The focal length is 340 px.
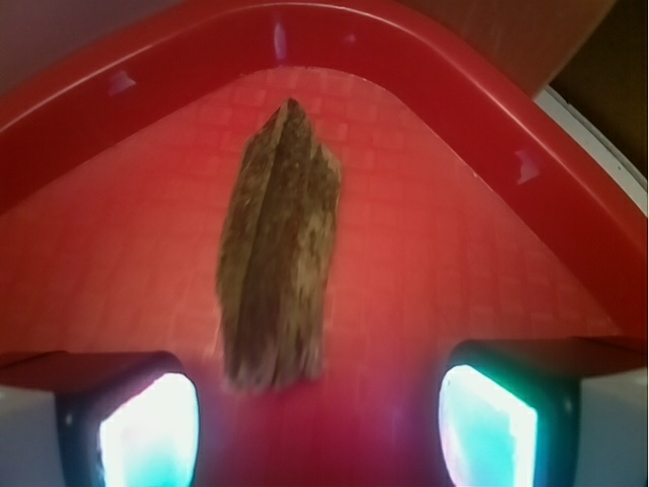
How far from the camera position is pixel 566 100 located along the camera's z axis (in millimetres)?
116
